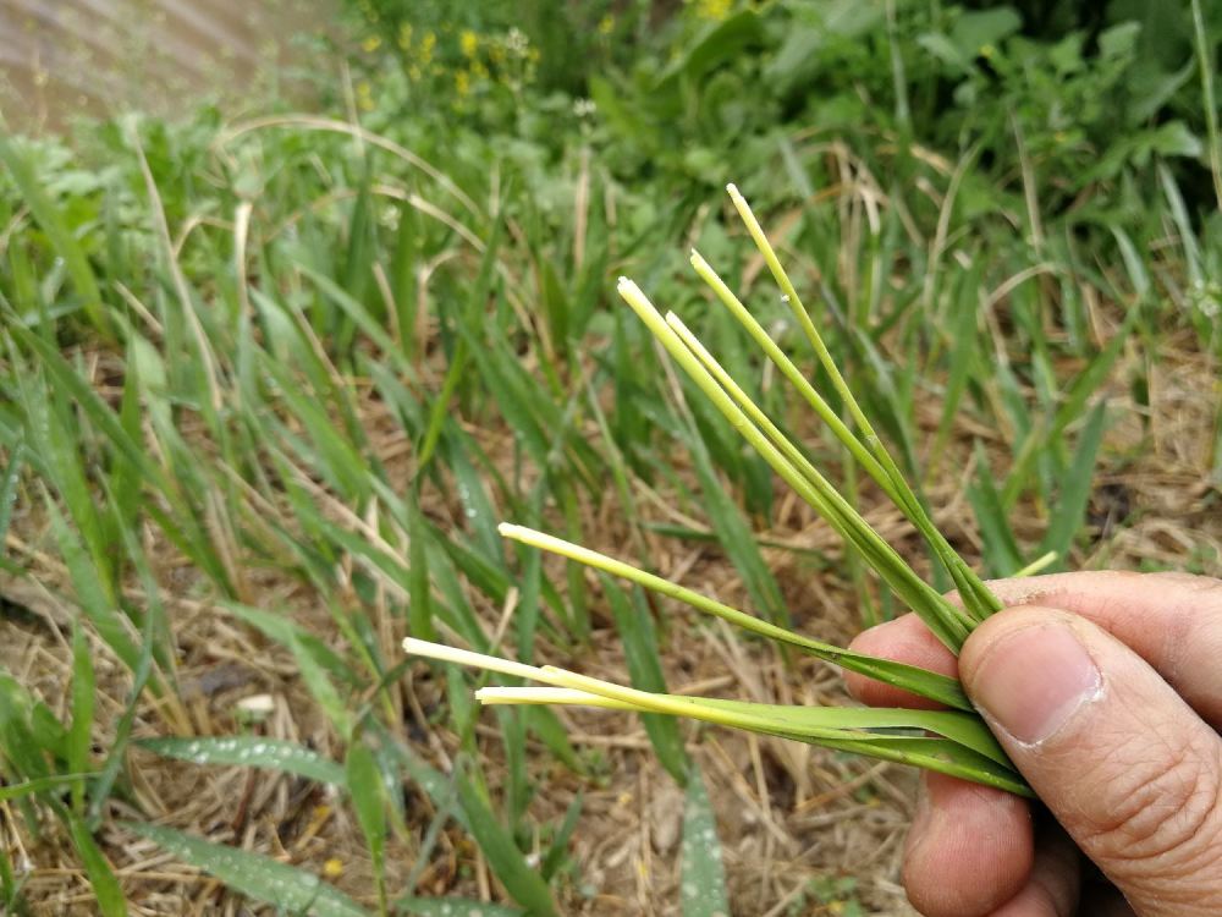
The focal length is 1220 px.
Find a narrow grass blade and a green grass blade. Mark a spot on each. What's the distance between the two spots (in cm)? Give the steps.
Narrow grass blade: at (755, 718), depth ≈ 14.7 cm
Green grass blade: at (757, 626), depth ≈ 15.3 cm
Offset across the image ≈ 1.0 cm
Depth offset = 15.3 - 14.7 = 0.6 cm
Straight-line distance = √(offset across the image² + depth offset²) = √(1.0² + 0.6²) = 1.2 cm
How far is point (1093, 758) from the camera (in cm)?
18.2
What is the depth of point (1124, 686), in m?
0.184
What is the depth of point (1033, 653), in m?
0.181
